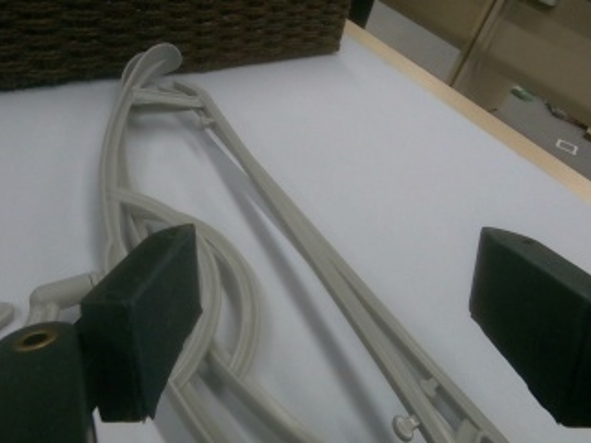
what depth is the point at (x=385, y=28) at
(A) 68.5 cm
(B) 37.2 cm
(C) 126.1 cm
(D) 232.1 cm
(D) 232.1 cm
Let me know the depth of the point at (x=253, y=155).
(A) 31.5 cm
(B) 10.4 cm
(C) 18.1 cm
(A) 31.5 cm
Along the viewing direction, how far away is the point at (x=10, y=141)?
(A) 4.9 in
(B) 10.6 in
(B) 10.6 in
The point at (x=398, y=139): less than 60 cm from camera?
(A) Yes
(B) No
(A) Yes
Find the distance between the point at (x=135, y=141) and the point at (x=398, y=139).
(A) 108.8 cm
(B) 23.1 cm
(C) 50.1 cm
(B) 23.1 cm
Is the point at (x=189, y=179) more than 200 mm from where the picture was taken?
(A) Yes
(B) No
(A) Yes
